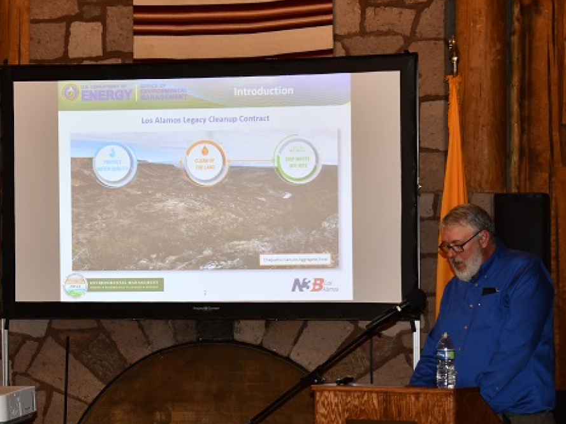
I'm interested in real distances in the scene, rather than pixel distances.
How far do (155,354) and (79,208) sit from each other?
98 cm

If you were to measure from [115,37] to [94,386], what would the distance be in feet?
6.90

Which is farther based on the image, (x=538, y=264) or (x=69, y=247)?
(x=69, y=247)

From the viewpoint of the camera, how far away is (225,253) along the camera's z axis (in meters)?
6.69

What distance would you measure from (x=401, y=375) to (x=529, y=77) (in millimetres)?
1859

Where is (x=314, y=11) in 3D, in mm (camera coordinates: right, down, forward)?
(183, -1166, 6902)

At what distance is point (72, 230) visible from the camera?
6794 mm

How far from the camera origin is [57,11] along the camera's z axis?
23.7ft

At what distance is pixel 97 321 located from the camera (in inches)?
278

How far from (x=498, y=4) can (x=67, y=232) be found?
9.15ft

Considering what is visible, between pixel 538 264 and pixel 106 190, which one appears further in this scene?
pixel 106 190

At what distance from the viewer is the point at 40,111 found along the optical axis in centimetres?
683

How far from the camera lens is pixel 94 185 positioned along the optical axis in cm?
679

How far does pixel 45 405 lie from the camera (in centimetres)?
707

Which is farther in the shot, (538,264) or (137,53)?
(137,53)

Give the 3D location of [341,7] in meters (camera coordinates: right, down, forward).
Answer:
(0.34, -1.20, 6.93)

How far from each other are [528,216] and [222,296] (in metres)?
1.75

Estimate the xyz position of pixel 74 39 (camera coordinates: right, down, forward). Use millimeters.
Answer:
(-1267, -1050, 7192)

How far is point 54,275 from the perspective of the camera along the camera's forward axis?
681cm

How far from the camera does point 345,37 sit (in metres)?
6.92

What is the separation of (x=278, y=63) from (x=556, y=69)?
158 cm
